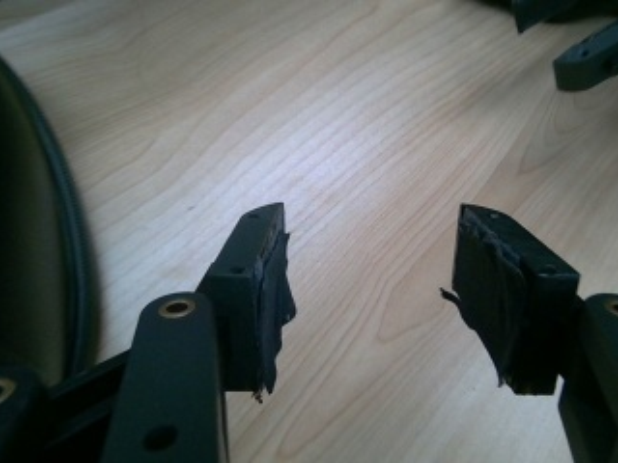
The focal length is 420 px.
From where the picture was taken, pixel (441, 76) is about 24 centimetres away.
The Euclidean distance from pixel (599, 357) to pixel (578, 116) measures 25 centimetres.
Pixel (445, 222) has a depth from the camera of 20 centimetres.
